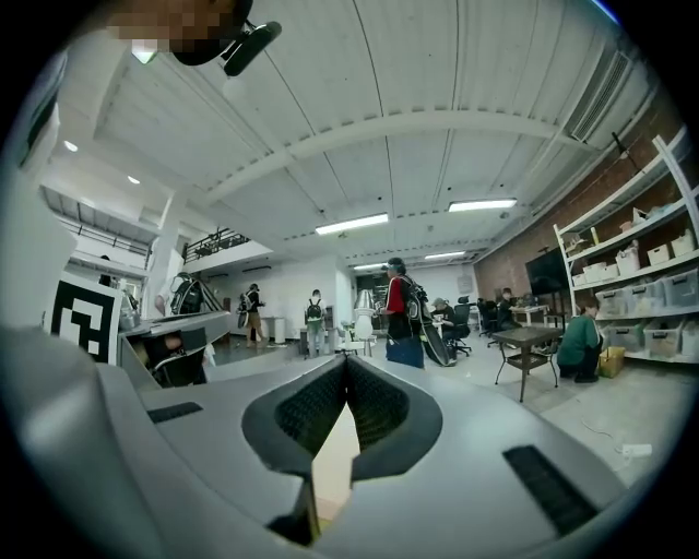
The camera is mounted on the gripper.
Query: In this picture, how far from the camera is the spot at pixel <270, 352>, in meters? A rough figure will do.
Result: 3.37 meters
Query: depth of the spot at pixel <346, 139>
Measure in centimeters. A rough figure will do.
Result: 137 centimeters
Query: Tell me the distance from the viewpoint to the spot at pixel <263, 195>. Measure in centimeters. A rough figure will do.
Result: 234 centimeters
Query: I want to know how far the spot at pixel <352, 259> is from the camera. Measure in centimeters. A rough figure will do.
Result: 566 centimeters
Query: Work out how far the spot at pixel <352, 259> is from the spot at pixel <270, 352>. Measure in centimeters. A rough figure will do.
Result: 380 centimeters
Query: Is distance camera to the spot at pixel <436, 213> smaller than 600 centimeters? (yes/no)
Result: yes
